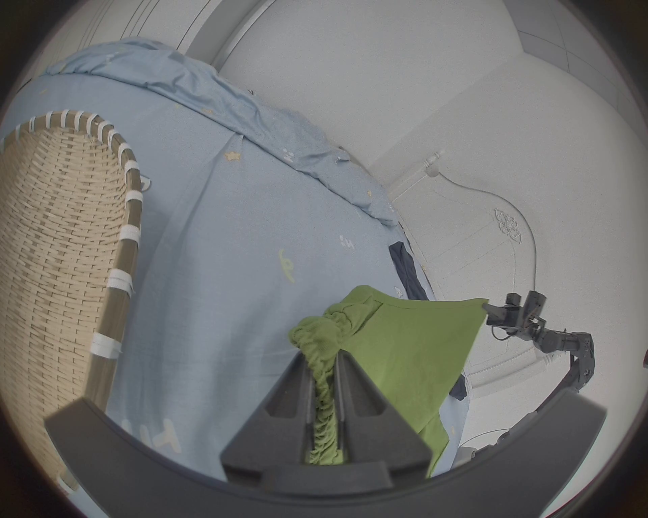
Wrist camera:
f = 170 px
Q1. Pick the nearer of point column 473, row 353 and point column 336, row 297.
A1. point column 336, row 297

Q2. Which is more close to camera, point column 412, row 108 or point column 173, row 203?
A2. point column 173, row 203

Q3. What's the z-distance of point column 188, row 207 from the camera in centimeters? Digits only.
A3. 17

Q4. I want the one farther from the camera, point column 317, row 223 or point column 484, row 236.
A4. point column 484, row 236

Q5. Not the pixel distance, the real one: how far is point column 484, row 236 from point column 336, row 297 in centimeters? Digits only.
A5. 97

